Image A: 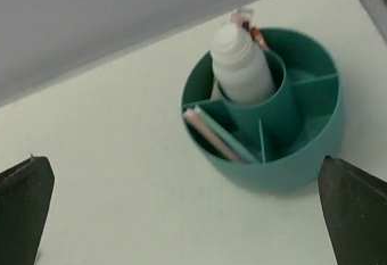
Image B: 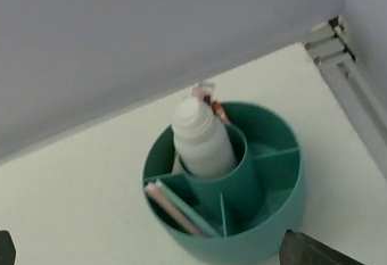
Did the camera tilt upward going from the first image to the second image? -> Yes
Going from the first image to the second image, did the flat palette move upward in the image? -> No
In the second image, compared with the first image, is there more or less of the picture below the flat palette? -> Less
